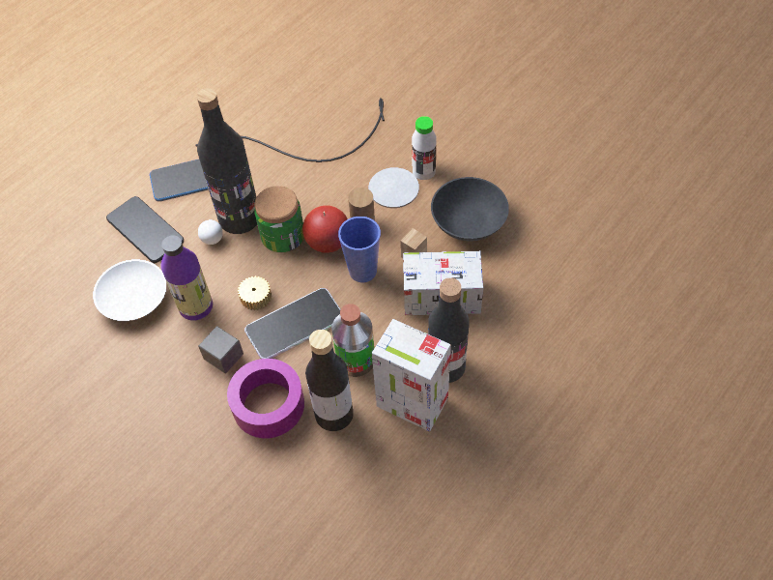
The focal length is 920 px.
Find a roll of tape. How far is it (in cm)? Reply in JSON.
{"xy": [255, 379], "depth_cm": 143.7}
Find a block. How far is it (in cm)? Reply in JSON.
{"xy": [220, 349], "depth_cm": 144.2}
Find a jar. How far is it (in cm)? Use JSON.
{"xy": [279, 218], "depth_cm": 151.8}
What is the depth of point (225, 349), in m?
1.442
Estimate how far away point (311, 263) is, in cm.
158.3
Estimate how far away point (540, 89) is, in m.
1.792
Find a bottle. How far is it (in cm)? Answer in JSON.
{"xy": [451, 325], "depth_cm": 131.9}
